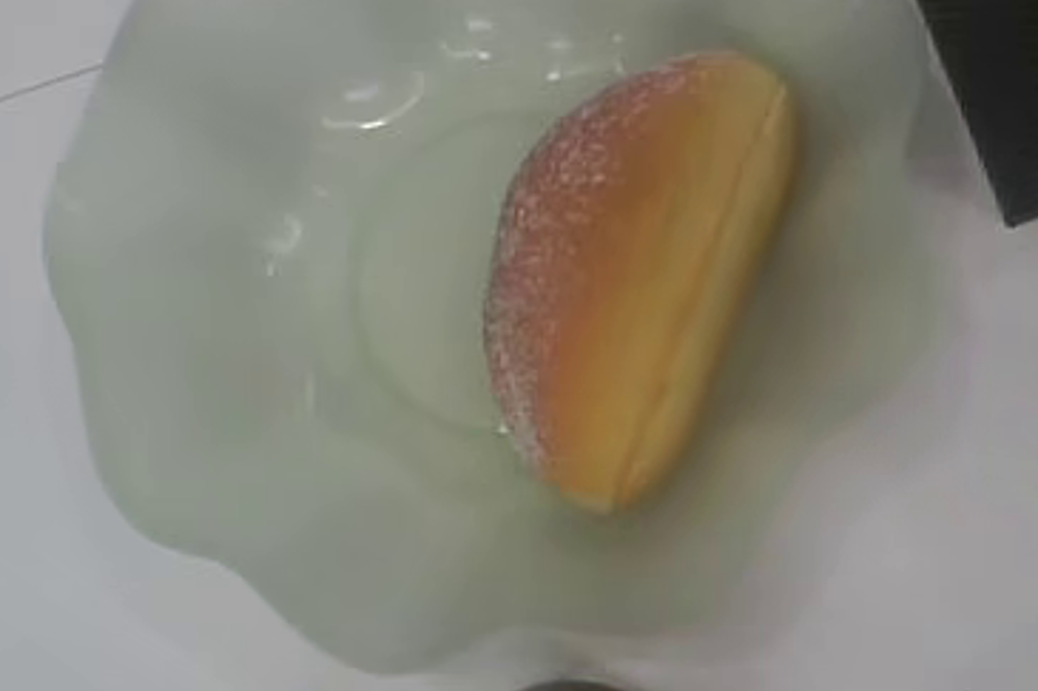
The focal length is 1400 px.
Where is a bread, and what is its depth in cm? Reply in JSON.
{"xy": [644, 209], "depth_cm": 31.6}
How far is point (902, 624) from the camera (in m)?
0.344
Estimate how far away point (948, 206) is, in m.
0.361
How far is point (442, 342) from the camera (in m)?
0.381
